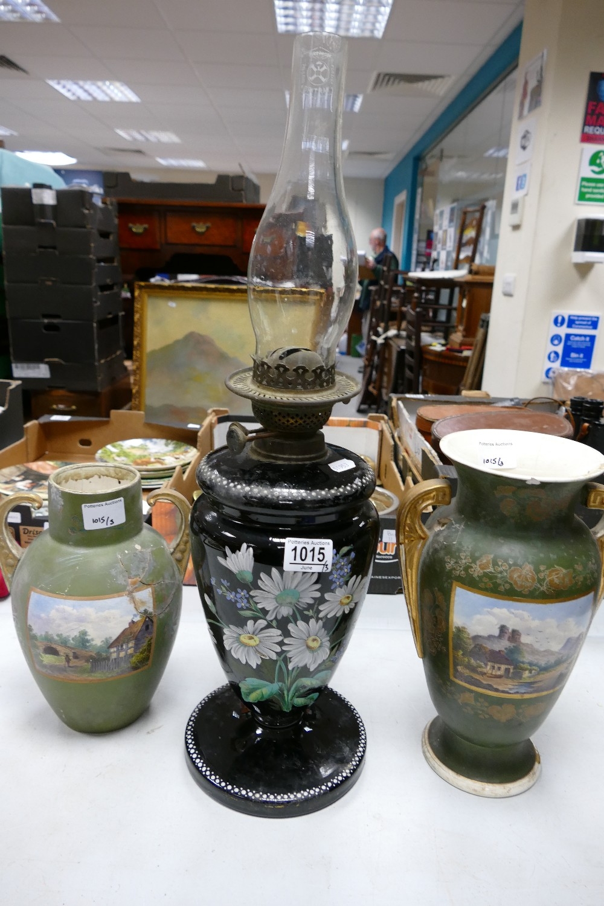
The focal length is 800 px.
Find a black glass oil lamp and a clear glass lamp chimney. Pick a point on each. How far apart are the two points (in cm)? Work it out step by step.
Black glass oil lamp: pixel (289, 494), depth ≈ 64.8 cm
Clear glass lamp chimney: pixel (305, 224), depth ≈ 69.3 cm
Gap in the image plane ≈ 23.2 cm
Depth gap = 69.3 - 64.8 = 4.5 cm
Distance = √(gap in the image plane² + depth gap²) = √(23.2² + 4.5²) = 23.6 cm
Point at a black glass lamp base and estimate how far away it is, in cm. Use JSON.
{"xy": [275, 755], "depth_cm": 72.4}
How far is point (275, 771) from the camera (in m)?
0.710
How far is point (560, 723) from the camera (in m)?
0.795
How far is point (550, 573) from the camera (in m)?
0.638
